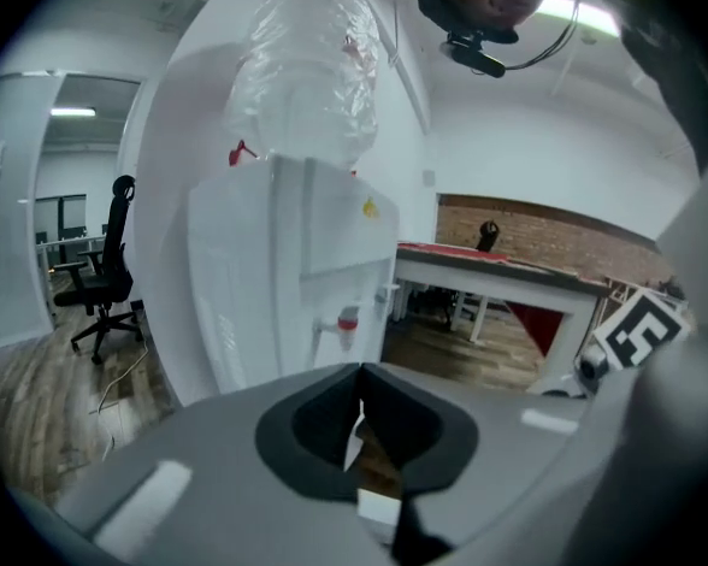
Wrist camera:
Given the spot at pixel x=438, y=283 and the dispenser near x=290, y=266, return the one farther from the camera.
The spot at pixel x=438, y=283.
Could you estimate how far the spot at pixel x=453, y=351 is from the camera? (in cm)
117.9 centimetres.
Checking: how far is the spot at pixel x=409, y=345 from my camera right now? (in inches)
49.7 inches.
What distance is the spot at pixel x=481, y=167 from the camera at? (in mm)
1587 millimetres.
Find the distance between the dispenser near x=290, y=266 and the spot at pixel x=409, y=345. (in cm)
129.7 centimetres.
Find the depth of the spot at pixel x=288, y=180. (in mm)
118 millimetres.
